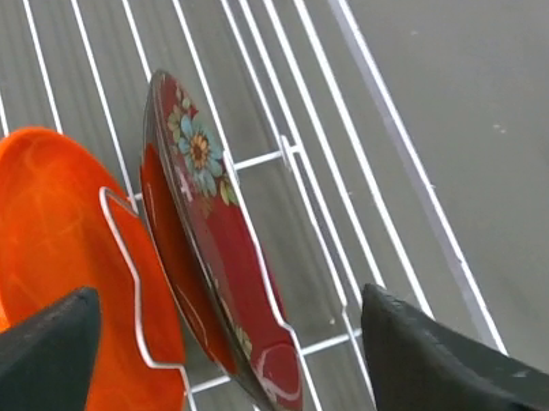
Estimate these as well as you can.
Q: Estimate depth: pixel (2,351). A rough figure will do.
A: 9 cm, roughly.
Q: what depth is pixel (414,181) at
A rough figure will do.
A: Maybe 34 cm.
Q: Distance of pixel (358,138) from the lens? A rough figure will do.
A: Somewhere near 35 cm.
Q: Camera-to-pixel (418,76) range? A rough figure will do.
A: About 37 cm.
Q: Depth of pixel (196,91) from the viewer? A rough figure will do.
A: Roughly 34 cm from the viewpoint.
